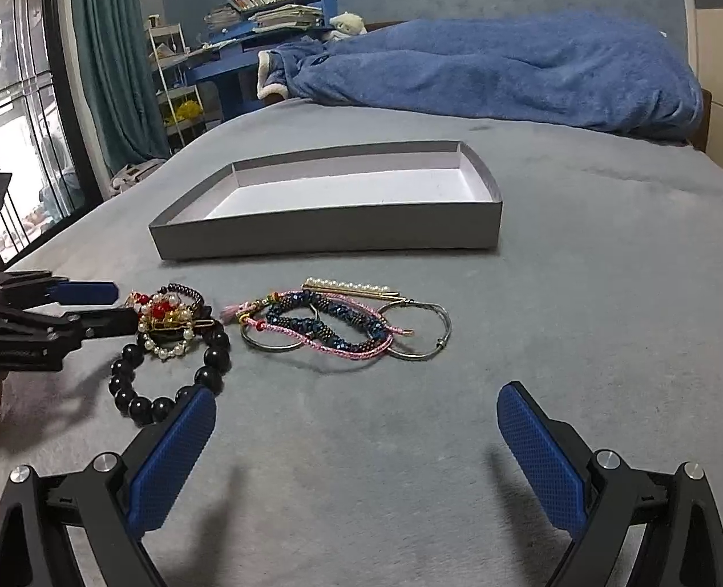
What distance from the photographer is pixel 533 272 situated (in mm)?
225

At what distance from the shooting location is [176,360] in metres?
0.187

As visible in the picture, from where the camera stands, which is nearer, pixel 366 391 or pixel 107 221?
pixel 366 391

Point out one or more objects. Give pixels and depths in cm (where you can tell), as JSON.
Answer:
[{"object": "box", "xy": [334, 228], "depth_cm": 25.4}, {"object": "bracelets", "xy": [340, 322]}]

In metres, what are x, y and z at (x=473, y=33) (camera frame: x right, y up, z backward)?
(0.381, 0.867, -0.893)

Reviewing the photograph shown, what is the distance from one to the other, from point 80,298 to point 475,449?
11.03 inches

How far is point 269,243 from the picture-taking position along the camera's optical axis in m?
0.267

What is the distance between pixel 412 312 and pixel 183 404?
5.57 inches

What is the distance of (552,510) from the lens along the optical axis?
0.211 feet

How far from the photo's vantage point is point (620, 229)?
10.37 inches

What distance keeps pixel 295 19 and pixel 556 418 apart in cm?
151.6

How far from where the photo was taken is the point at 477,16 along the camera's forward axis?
125.7 cm

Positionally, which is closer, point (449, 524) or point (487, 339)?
point (449, 524)

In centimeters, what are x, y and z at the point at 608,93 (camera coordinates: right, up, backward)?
(64.1, 51.3, -62.7)

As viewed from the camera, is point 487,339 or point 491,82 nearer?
point 487,339

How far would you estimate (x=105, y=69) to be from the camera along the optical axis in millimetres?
1257

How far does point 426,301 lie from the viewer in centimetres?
21.2

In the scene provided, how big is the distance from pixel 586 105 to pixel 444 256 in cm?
82.6
